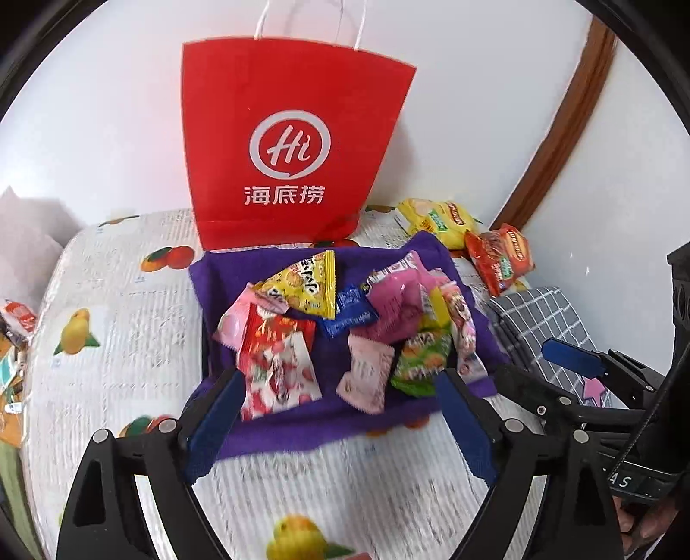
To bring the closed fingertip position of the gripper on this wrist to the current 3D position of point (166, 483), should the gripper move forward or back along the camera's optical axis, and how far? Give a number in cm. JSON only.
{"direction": "back", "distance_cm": 8.7}

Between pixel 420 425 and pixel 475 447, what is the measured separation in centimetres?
19.7

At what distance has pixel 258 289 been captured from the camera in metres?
0.264

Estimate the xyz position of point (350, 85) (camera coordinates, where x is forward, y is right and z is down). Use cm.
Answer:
(19.3, 1.0, -20.5)

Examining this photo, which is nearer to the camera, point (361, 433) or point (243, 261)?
point (361, 433)

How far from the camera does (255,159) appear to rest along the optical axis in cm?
23.9

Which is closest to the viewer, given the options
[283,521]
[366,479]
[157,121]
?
[283,521]

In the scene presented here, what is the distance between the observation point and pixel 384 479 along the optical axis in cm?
20.5

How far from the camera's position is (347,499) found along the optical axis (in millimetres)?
188

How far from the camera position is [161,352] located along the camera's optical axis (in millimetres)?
228

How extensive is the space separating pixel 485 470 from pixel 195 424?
0.094m

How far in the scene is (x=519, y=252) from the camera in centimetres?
42.3

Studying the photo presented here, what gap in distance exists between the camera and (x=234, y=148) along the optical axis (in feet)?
0.726

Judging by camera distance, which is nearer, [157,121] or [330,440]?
[330,440]

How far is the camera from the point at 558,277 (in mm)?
484

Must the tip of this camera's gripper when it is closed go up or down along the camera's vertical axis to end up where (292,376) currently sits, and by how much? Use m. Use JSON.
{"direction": "down", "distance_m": 0.035}

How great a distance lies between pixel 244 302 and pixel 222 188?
0.132 metres

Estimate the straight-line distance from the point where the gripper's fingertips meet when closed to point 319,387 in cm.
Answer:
13.0

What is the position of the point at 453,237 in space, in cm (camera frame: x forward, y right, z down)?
(41.5, 19.3, -10.4)

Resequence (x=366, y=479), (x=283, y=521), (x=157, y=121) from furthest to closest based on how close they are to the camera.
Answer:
(x=157, y=121) → (x=366, y=479) → (x=283, y=521)

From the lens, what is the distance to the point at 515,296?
1.230ft

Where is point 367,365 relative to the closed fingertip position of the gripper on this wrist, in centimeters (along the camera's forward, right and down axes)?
(12.1, 2.7, 3.1)

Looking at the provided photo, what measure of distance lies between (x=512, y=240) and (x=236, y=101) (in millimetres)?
495

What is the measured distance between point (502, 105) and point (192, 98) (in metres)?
0.505

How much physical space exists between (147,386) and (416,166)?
52.2 cm

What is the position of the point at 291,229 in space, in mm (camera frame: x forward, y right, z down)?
(340, -64, -92)

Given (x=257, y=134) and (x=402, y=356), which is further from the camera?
(x=402, y=356)
